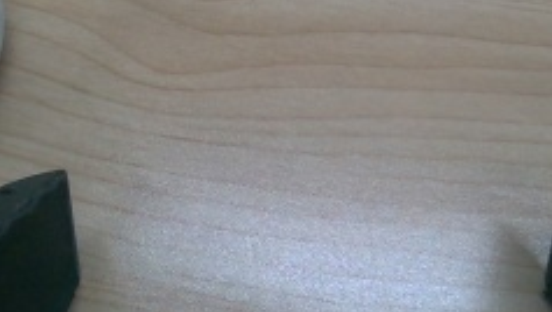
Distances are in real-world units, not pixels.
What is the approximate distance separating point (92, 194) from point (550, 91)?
10.8 cm

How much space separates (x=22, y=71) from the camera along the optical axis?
121 mm

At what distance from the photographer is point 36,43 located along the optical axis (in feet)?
0.411

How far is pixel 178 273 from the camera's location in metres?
0.100

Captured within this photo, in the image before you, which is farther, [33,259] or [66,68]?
[66,68]

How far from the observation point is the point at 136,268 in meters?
0.100

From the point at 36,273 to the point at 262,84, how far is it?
6.7 centimetres

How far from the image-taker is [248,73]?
122mm

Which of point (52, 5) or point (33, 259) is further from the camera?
point (52, 5)

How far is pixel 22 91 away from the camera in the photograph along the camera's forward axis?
118mm

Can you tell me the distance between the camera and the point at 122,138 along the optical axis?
113 millimetres

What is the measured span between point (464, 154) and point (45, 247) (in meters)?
0.086

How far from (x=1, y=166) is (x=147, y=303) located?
46 millimetres

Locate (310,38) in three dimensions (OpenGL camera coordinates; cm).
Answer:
(0.9, 2.9, -12.7)

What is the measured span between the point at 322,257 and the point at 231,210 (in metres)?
0.021

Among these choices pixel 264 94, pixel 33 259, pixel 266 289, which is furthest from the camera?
pixel 264 94

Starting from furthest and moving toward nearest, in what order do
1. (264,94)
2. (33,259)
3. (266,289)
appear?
(264,94), (266,289), (33,259)

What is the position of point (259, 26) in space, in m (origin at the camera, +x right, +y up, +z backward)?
(-0.004, 0.033, -0.129)

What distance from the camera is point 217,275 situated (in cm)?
10.0

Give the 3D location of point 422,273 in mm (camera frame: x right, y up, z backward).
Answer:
(29, -23, -101)

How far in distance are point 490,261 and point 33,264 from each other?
8.4 centimetres

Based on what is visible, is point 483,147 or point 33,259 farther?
point 483,147

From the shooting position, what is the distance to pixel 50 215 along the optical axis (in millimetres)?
77
